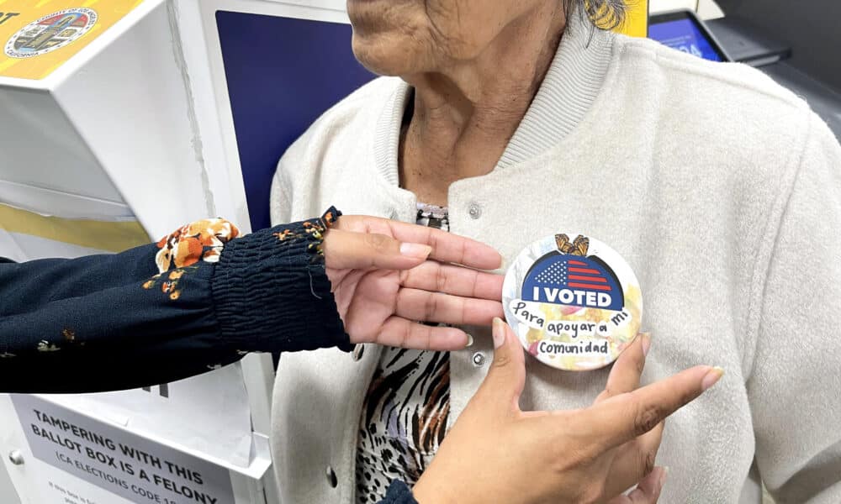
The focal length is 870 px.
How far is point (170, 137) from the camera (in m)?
0.671
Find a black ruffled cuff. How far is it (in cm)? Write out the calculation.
Pixel: (278, 291)
Edge pixels: (277, 351), (280, 225)
Apparent size = √((280 − 277)² + (351 − 225)²) = 126 px
Physical size ≈ 8.7 cm
Depth = focal length × physical size / apparent size = 870 × 8.7 / 126 = 60.1 cm
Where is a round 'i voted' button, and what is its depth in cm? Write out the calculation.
Pixel: (573, 301)
Edge pixels: (517, 256), (628, 345)
Apparent size = √((628 − 517)² + (345 − 256)²) = 142 px
Physical size ≈ 9.4 cm
Depth = focal length × physical size / apparent size = 870 × 9.4 / 142 = 57.6 cm
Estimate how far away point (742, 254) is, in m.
0.576
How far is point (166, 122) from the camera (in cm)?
66.3
